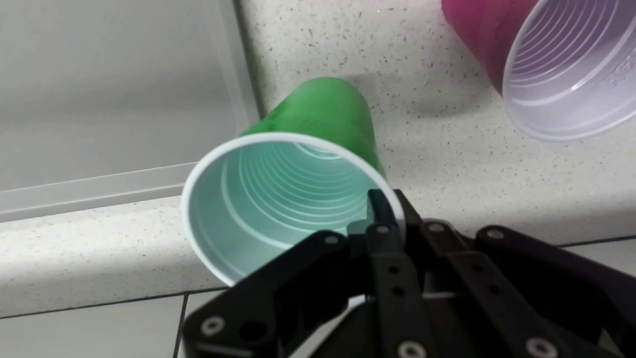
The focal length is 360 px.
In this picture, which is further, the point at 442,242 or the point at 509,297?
the point at 442,242

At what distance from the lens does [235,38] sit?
229 mm

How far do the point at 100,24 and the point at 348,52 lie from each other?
0.533 feet

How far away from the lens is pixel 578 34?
20.7cm

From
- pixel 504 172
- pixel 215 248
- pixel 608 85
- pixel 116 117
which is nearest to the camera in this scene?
pixel 215 248

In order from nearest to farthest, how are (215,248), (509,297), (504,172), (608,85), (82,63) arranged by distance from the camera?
1. (509,297)
2. (215,248)
3. (608,85)
4. (82,63)
5. (504,172)

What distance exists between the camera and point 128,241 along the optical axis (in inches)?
13.77

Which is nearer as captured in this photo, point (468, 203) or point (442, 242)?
point (442, 242)

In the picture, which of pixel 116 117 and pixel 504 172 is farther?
pixel 504 172

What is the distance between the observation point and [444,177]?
1.147 ft

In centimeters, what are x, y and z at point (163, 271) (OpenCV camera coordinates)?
(-16.6, 10.1, 38.2)

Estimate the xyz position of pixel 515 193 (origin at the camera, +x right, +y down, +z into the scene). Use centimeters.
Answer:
(20.1, 2.0, 37.6)

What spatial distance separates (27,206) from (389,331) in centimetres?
33.1

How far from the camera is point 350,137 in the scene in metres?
0.145

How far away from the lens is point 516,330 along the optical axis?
7.4 cm

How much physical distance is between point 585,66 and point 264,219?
19.8 centimetres

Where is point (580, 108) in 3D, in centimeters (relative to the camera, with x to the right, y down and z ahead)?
(13.8, -3.5, 19.4)

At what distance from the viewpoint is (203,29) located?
237mm

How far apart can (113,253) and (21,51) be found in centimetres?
20.0

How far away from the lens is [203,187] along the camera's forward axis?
160 mm

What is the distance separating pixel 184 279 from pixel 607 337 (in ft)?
1.250

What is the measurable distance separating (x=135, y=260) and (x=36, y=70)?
20.0cm

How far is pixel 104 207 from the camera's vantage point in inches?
12.64
